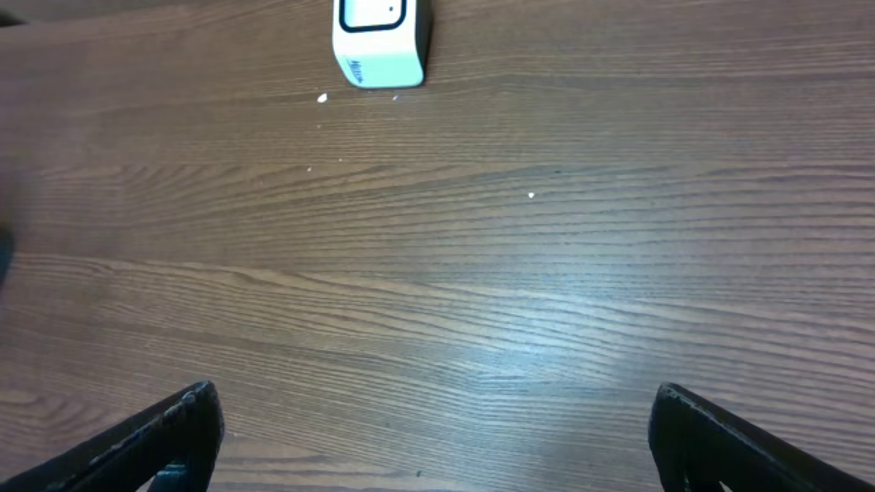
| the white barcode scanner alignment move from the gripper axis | Left 55mm; up 74mm. |
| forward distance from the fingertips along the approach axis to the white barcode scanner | 406mm. |
